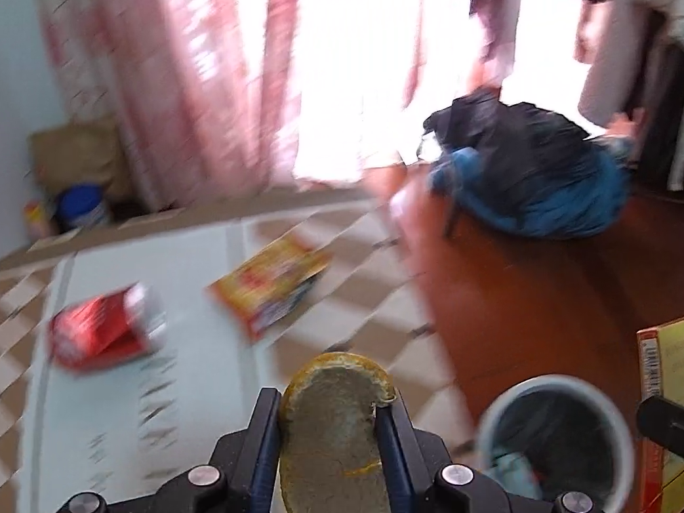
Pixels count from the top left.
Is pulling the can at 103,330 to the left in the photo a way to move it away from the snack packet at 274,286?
yes

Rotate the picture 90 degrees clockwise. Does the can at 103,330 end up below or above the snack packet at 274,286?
above

